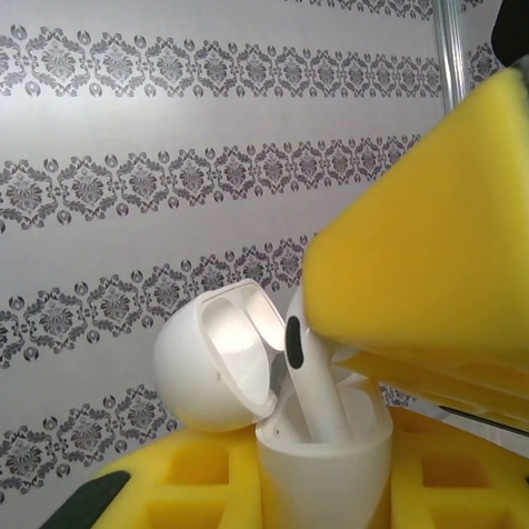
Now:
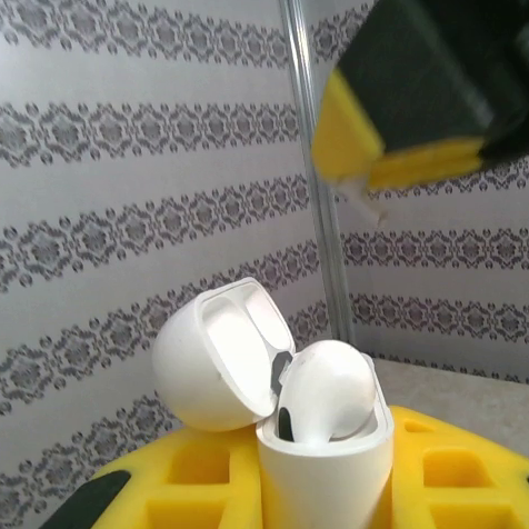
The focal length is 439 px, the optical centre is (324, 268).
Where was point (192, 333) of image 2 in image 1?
on the gripper
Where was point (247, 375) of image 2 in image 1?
on the gripper
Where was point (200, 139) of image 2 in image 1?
[353, 173]
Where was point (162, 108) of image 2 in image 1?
[319, 144]
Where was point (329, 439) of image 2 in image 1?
moved
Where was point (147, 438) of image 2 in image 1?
hidden
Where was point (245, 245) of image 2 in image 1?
hidden
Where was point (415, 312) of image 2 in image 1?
out of view
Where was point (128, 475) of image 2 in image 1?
on the gripper
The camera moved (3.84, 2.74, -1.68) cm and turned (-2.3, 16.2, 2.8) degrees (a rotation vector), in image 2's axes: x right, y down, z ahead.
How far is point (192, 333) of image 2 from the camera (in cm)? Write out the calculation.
Same point in image 1: it moves with the camera, so can't triangulate
Estimated depth ≈ 6.7 cm
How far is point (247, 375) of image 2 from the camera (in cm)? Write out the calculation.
Same point in image 1: it moves with the camera, so can't triangulate
Estimated depth ≈ 7.4 cm
